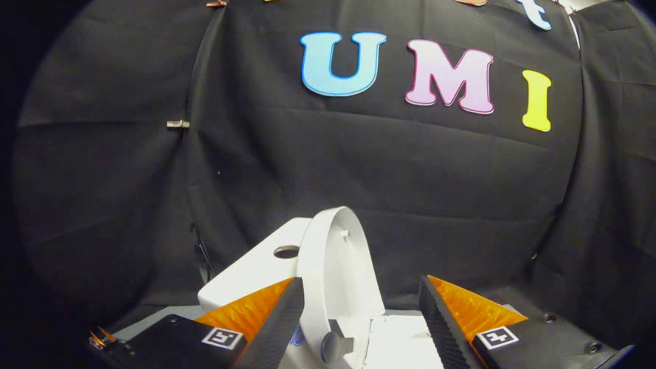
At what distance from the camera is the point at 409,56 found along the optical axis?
29.44 inches

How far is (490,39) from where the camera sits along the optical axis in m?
0.650

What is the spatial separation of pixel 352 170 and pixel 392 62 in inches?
19.46

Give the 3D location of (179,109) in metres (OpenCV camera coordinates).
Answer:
(-0.667, -0.366, 0.869)

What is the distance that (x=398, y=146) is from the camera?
2.712 ft

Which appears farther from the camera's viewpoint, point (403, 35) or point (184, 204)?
point (184, 204)

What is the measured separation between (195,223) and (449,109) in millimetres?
1280

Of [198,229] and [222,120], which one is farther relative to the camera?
[198,229]

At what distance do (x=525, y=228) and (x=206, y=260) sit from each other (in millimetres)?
1648

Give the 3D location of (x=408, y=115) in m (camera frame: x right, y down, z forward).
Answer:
(0.280, -0.285, 0.795)

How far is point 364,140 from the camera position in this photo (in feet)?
2.782

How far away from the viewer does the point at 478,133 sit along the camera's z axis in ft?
2.472

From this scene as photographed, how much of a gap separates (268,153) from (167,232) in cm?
69.3

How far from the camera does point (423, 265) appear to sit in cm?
92.4

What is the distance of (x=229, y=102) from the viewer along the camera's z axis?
0.936 m

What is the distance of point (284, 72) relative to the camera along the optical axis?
85.2 centimetres

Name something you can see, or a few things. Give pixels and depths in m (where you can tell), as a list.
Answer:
- dark cloth wall [448, 188]: 0.822 m
- white tank [252, 269]: 0.323 m
- pale tabletop [134, 325]
- round grey hinge knob [332, 347]
